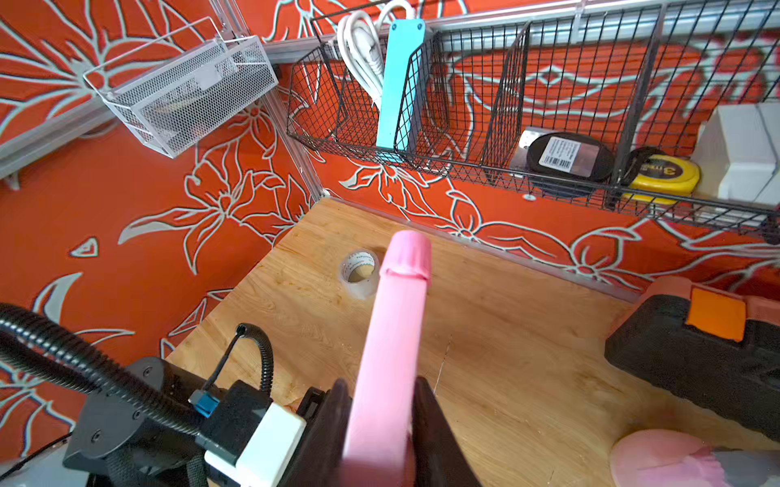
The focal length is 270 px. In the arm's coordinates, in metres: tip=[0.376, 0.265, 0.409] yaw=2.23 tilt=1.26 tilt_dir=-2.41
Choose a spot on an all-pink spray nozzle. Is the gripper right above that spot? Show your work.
All-pink spray nozzle: at (400, 315)
Spot straight below the gripper: (383, 392)
Gap right in the picture: about 0.013 m
Gap up in the picture: about 0.012 m
Picture right, in the arm's axes = (cos(yaw), sin(yaw)) = (cos(2.23), sin(2.23)) = (-0.612, 0.790)
Picture up, in the arm's axes = (-sin(yaw), cos(yaw)) = (-0.790, -0.612)
Move = gap right * picture right + gap up * picture up = 0.013 * (-0.612, 0.790) + 0.012 * (-0.790, -0.612) = (-0.017, 0.003) m
Goal = tip + move = (0.376, 0.265) + (-0.017, 0.003) = (0.359, 0.268) m
Length of the move = sqrt((-0.017)^2 + 0.003^2) = 0.017 m
Lined up (within 0.02 m)? 0.017 < 0.02, so yes
